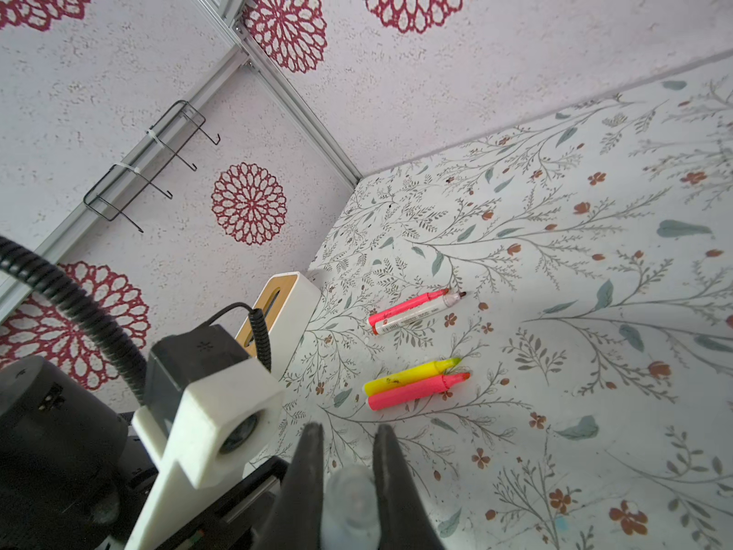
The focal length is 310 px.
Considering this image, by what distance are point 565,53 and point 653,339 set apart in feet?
1.253

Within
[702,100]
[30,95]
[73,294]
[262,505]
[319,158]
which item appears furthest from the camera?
[319,158]

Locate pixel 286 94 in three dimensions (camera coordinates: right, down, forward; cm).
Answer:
(-18.7, -39.3, 69.1)

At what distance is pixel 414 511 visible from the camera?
0.059 m

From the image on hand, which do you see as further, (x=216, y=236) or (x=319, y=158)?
(x=319, y=158)

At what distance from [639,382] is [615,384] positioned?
0.045 ft

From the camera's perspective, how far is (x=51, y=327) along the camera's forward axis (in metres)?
0.468

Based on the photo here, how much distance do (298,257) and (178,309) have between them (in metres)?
0.279

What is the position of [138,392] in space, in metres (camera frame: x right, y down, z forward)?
(-0.094, 0.045, 0.121)

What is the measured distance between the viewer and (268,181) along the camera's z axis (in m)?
0.697

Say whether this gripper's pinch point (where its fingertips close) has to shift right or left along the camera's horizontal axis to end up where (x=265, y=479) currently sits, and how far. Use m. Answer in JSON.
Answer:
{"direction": "left", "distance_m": 0.047}

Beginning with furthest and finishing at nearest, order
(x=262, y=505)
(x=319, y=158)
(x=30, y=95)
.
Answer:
1. (x=319, y=158)
2. (x=30, y=95)
3. (x=262, y=505)

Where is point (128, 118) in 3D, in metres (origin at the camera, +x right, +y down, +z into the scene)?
(-0.428, -0.262, 0.519)

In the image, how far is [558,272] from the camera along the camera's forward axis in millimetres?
316

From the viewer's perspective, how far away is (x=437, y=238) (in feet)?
1.508

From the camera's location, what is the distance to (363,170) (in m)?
0.814

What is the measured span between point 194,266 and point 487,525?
60.1 cm

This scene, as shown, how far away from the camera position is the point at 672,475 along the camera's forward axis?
0.657 feet

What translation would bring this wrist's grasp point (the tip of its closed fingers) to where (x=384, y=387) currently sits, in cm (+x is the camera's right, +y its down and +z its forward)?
(2.6, 7.2, 26.2)

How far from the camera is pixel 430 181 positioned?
55.8 centimetres

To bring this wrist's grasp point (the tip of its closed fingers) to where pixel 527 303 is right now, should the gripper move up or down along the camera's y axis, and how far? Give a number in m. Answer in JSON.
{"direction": "up", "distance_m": 0.022}

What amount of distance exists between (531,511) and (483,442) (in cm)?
5.2

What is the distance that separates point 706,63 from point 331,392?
553mm

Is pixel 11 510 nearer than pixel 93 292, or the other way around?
pixel 11 510

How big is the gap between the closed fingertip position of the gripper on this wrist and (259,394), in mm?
35

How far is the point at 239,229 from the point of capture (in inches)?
25.92

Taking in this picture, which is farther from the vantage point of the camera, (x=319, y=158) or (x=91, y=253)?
(x=319, y=158)
